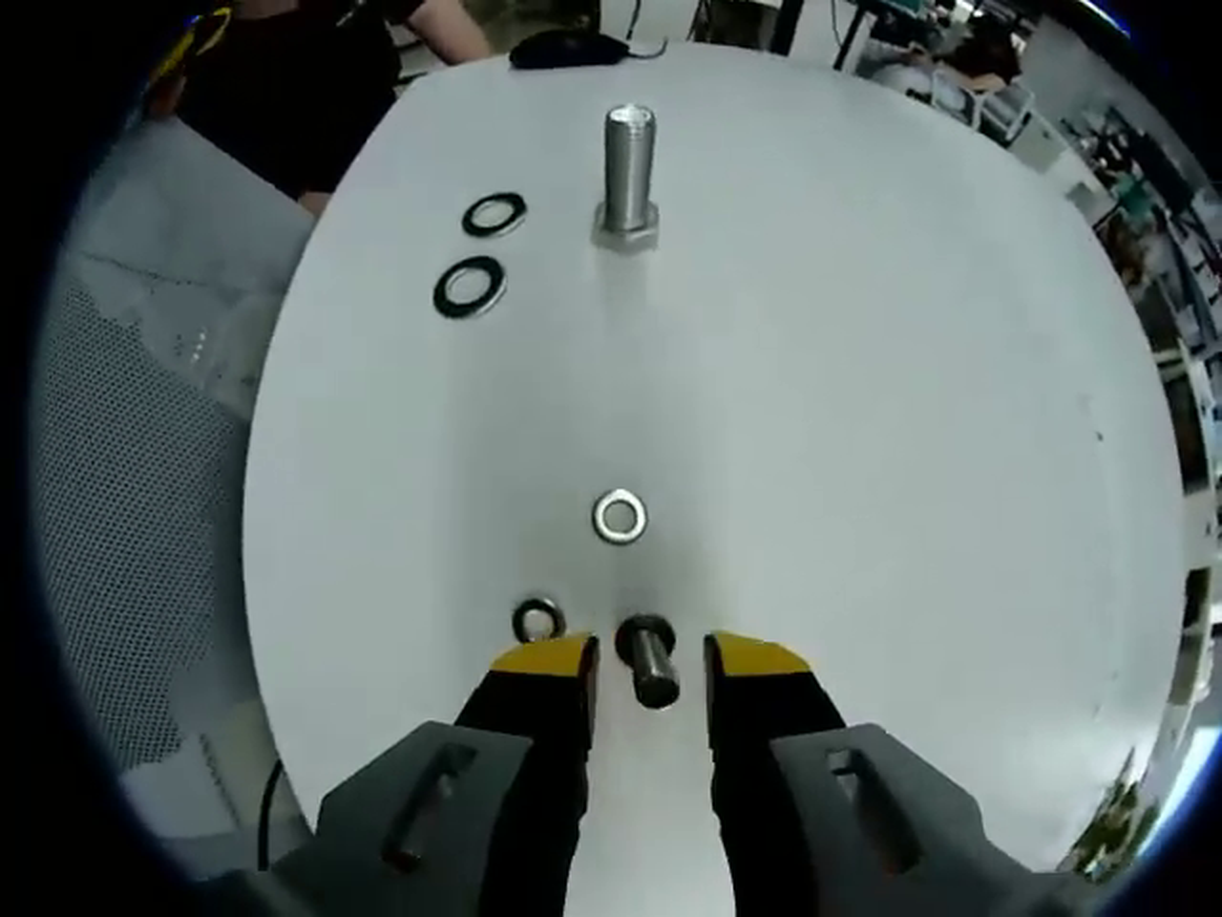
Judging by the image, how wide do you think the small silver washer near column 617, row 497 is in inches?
Roughly 0.7 inches
